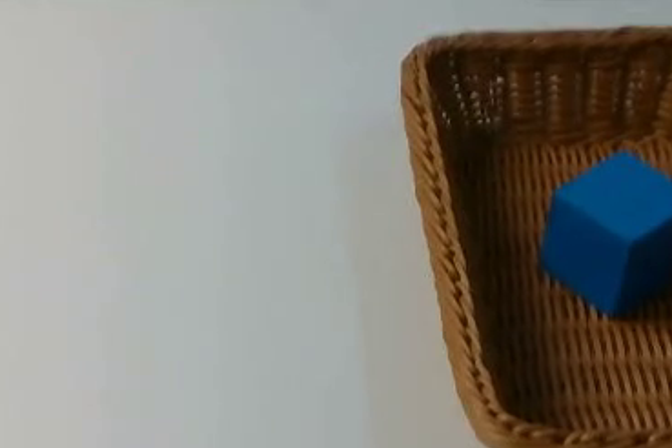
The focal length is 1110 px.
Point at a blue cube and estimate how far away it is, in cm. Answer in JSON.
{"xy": [618, 232], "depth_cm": 51.9}
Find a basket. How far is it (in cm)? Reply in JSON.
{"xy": [474, 368], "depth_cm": 46.0}
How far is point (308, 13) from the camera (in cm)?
77.1
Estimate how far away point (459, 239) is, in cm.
51.9
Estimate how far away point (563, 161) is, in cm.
64.3
